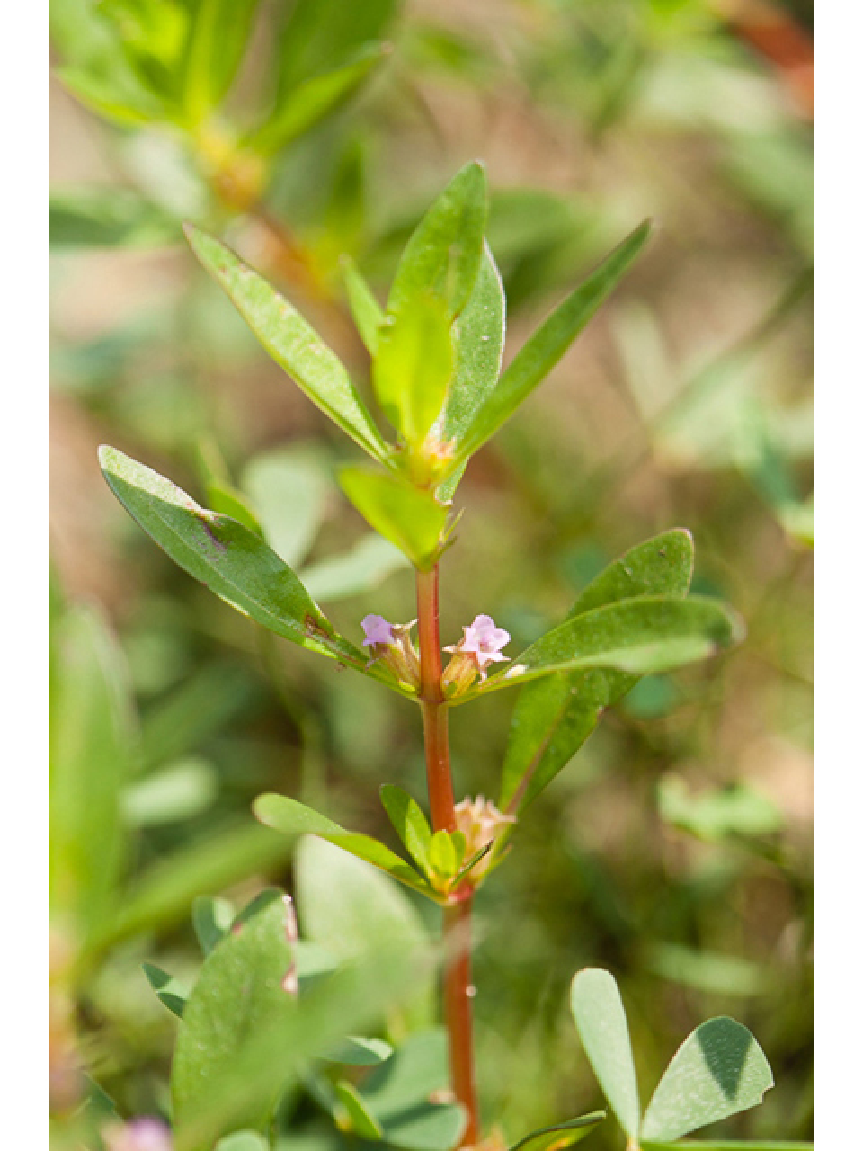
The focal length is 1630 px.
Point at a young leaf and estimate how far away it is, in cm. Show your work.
Pixel: (225, 558)
Opposite edges: (99, 457), (373, 669)
Size in the image = sqrt((373 - 99)^2 + (669 - 457)^2) = 346 px
True size: about 2.8 cm
Depth = focal length * true size / size in the image = 1630 * 2.8 / 346 = 13.2 cm
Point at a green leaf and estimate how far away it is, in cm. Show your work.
Pixel: (88, 770)
Opposite edges: (81, 939), (88, 608)
Size in the image = sqrt((88 - 81)^2 + (939 - 608)^2) = 331 px
True size: about 3.0 cm
Depth = focal length * true size / size in the image = 1630 * 3.0 / 331 = 14.8 cm
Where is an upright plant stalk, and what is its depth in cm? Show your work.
Pixel: (444, 824)
Opposite edges: (418, 571), (471, 1142)
Size in the image = sqrt((471 - 418)^2 + (1142 - 571)^2) = 573 px
True size: about 4.7 cm
Depth = focal length * true size / size in the image = 1630 * 4.7 / 573 = 13.4 cm
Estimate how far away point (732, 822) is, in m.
0.194
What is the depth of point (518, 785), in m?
0.140
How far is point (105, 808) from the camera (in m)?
0.149
